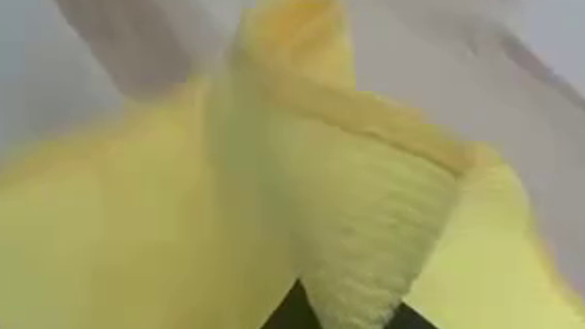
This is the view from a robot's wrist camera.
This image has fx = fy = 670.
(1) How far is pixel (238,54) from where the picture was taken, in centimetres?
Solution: 21.6 centimetres
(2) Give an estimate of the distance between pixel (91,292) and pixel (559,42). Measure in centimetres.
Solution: 18.3 centimetres
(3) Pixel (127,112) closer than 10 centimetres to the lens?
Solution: no
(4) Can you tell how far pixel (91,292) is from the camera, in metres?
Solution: 0.165 metres
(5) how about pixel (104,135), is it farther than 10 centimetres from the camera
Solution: yes
